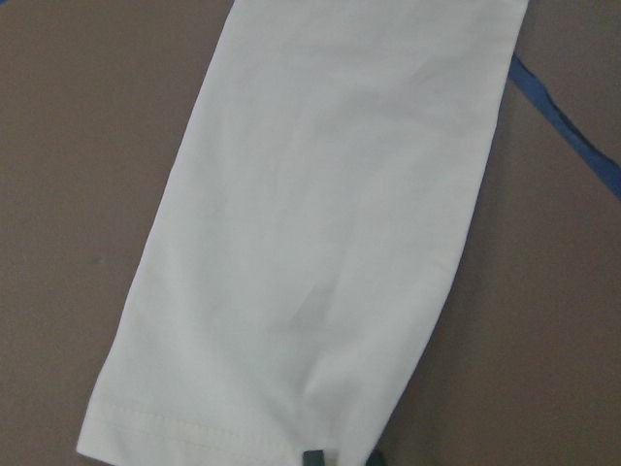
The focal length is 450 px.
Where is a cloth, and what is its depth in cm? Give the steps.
Position in the image: (303, 251)
Opposite edges: (169, 179), (452, 279)
Size in pixels = sqrt((452 - 169)**2 + (279 - 179)**2) = 300 px
Physical size ~ 12.3 cm
Distance from the camera = focal length * physical size / size in pixels = 450 * 12.3 / 300 = 18.4 cm
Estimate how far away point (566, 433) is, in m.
0.156
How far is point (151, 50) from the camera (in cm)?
21.6
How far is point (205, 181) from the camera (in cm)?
19.2
